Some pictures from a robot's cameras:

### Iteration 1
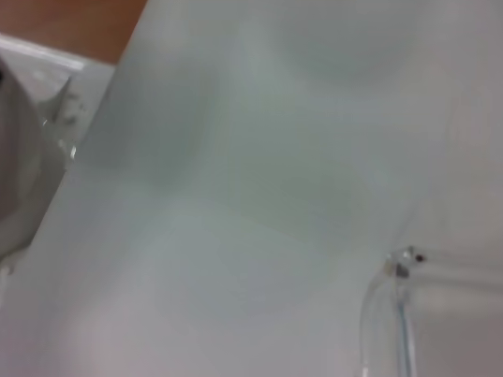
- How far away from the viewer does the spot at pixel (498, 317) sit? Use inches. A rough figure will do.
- 10 inches
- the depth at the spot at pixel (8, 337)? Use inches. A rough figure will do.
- 9 inches
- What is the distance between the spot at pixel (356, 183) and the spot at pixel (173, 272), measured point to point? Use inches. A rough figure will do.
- 4 inches

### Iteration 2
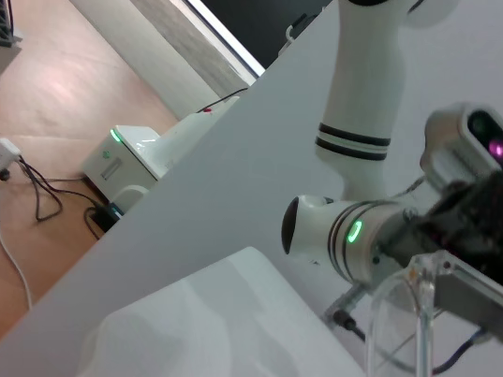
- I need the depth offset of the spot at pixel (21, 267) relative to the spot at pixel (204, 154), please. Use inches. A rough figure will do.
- 30 inches

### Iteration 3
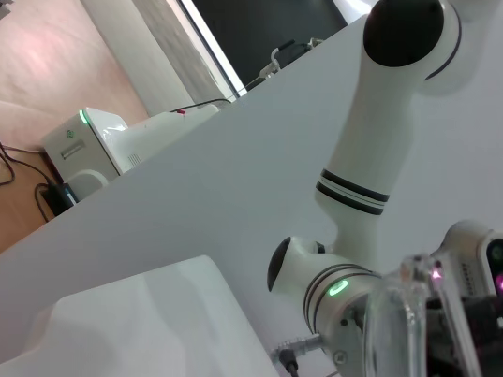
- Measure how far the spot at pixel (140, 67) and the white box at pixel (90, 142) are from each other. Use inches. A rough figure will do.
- 83 inches
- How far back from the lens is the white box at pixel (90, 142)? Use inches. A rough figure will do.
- 81 inches
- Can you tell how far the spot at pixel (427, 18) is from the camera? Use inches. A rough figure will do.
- 17 inches
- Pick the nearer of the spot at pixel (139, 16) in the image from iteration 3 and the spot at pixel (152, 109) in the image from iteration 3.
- the spot at pixel (152, 109) in the image from iteration 3
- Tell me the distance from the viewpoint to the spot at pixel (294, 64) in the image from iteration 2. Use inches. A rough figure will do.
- 30 inches

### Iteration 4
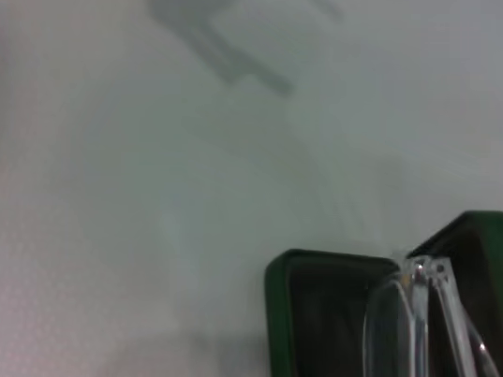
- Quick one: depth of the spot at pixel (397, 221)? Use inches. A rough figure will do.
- 11 inches
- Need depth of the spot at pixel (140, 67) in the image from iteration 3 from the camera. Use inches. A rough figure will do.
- 160 inches
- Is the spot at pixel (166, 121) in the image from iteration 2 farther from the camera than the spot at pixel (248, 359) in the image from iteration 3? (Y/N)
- Y
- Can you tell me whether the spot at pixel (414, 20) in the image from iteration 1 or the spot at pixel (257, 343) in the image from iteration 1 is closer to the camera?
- the spot at pixel (257, 343) in the image from iteration 1
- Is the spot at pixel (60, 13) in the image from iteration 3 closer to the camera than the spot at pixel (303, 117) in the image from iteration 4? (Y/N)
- N
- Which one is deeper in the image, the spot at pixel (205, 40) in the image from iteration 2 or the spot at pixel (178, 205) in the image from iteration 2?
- the spot at pixel (205, 40) in the image from iteration 2
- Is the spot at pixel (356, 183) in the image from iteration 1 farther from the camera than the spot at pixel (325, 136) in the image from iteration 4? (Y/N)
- N
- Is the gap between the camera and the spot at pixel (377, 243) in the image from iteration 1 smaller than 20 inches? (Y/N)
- Y
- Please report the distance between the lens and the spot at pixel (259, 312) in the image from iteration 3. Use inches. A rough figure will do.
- 31 inches
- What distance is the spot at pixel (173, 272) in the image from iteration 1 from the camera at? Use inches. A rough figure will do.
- 9 inches
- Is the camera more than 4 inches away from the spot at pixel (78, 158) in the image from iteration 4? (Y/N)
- Y
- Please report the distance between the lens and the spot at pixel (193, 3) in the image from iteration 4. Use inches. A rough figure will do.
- 12 inches
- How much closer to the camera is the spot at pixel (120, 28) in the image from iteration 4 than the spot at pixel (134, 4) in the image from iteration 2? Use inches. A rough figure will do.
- 173 inches
